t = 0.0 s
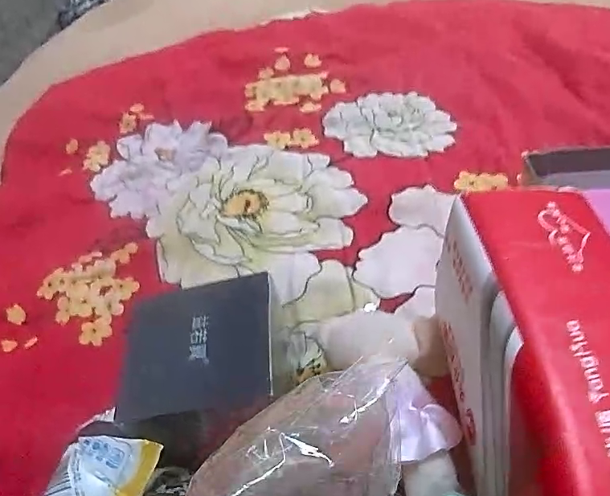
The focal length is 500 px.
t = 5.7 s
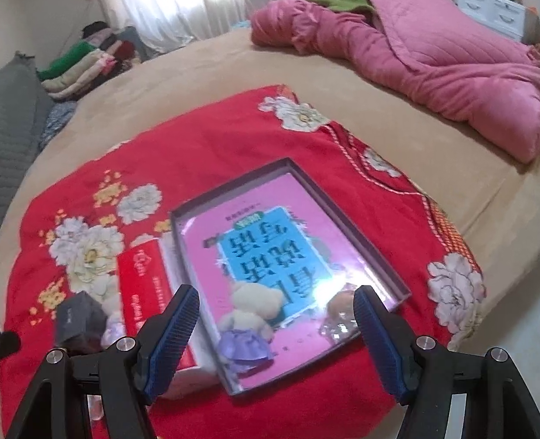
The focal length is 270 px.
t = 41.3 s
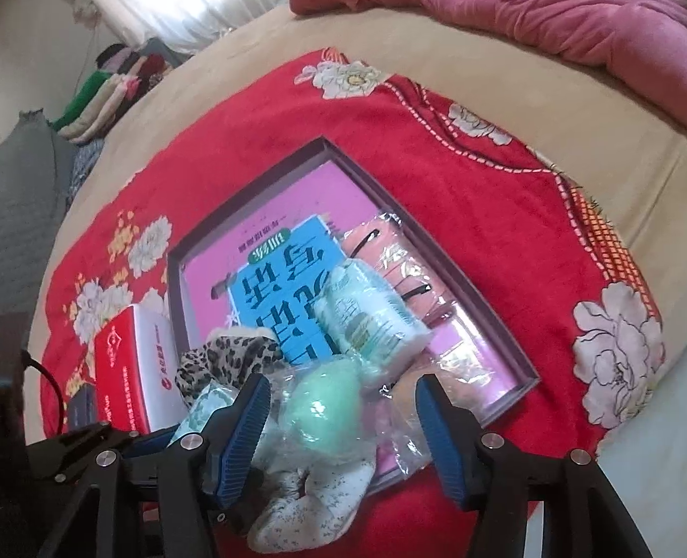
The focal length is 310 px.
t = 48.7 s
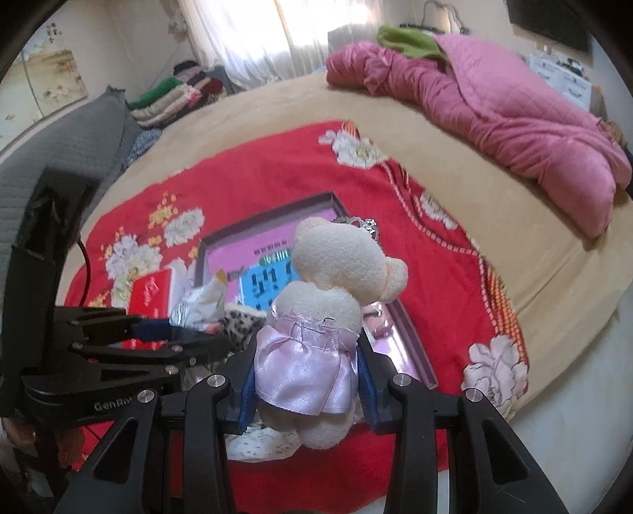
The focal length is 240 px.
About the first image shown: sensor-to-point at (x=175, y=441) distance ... 201 millimeters
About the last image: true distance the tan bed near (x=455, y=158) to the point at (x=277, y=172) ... 383 millimeters
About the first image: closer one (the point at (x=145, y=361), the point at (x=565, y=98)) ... The point at (x=145, y=361)
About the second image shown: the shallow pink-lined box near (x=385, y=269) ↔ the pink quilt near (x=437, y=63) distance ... 572 millimeters
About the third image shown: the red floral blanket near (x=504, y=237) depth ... 211 millimeters
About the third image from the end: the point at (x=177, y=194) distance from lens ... 499 millimeters
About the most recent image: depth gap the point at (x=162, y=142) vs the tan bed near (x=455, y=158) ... 637 millimeters
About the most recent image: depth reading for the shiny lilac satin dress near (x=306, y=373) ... 82 millimeters
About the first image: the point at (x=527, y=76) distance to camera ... 440 millimeters
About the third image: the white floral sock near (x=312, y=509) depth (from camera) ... 131 millimeters
